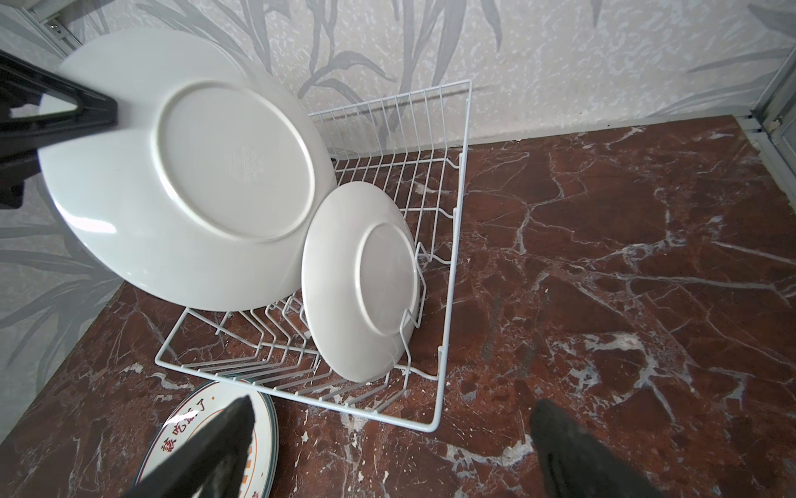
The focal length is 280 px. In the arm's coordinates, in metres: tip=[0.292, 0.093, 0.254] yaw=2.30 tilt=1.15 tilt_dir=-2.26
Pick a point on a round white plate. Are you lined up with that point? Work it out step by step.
Round white plate: at (185, 172)
Where the gripper would land if lowered vertically: (462, 457)
Gap right in the image ≈ -0.129 m
Gap up in the image ≈ 0.134 m
Image right, in the arm's axes = (cos(yaw), sin(yaw)) = (cos(2.30), sin(2.30)) = (-0.666, 0.746)
Image up, in the arm's axes = (-sin(yaw), cos(yaw)) = (-0.746, -0.666)
Move = gap right × image right + gap up × image up = -0.129 × (-0.666, 0.746) + 0.134 × (-0.746, -0.666) = (-0.014, -0.185) m
Goal = tip + move = (0.292, 0.093) + (-0.014, -0.185) = (0.278, -0.092) m
Distance to move = √((-0.014)² + (-0.185)²) = 0.186 m
Lined up (within 0.02 m)? 0.186 ≥ 0.02, so no
